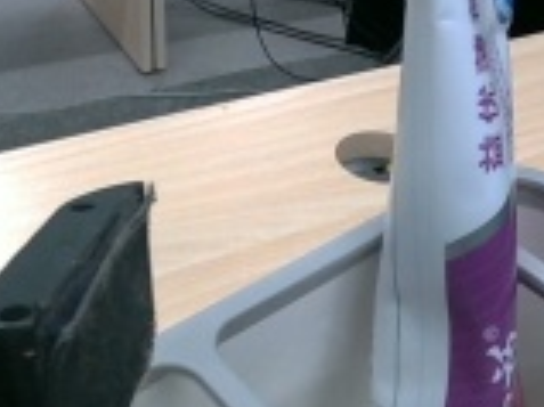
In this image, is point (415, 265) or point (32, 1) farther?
point (32, 1)

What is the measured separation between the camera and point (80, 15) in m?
2.000

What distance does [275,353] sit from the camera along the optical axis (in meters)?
0.165

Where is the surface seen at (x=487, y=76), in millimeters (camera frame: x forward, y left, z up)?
(146, -43, 25)

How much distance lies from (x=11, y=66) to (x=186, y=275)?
5.246ft

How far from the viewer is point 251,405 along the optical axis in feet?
0.452

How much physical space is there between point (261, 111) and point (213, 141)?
1.70 inches

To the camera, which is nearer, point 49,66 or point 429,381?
point 429,381

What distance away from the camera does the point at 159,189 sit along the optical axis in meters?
0.373

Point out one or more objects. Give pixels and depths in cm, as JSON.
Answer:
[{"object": "white-and-purple squeeze tube", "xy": [456, 230], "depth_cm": 15.2}]

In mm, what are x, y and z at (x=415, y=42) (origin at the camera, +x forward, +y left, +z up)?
(142, -28, 31)

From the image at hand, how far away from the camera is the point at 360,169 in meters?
0.421

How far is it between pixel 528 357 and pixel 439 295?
1.63 inches

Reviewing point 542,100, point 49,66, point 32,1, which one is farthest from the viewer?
point 32,1

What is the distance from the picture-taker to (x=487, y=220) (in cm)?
15.1

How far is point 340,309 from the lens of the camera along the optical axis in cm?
17.6

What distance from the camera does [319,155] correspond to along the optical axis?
0.406m

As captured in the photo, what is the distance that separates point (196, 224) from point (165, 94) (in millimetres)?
1400
